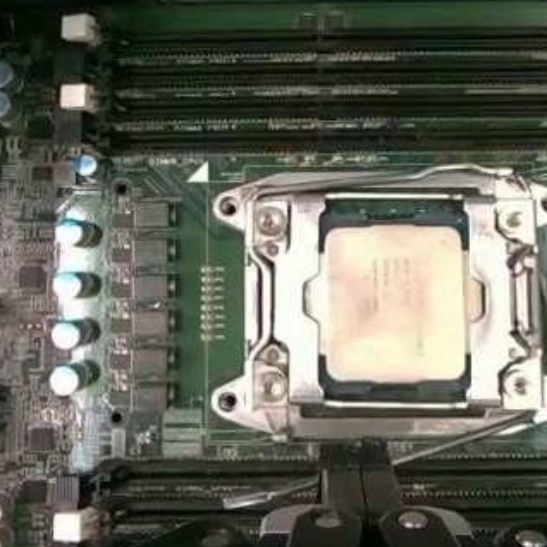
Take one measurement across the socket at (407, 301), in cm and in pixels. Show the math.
Physical size ≈ 8.3 cm
Opposite edges: (247, 306), (541, 298)
Apparent size = √((541 - 247)² + (306 - 298)²) = 294 px
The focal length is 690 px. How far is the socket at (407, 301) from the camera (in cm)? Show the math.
Distance = focal length × physical size / apparent size = 690 × 8.3 / 294 = 19.5 cm
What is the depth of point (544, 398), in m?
0.192
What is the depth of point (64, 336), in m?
0.189
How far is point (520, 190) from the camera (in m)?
0.198
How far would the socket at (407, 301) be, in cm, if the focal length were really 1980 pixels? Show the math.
Distance = focal length × physical size / apparent size = 1980 × 8.3 / 294 = 55.9 cm
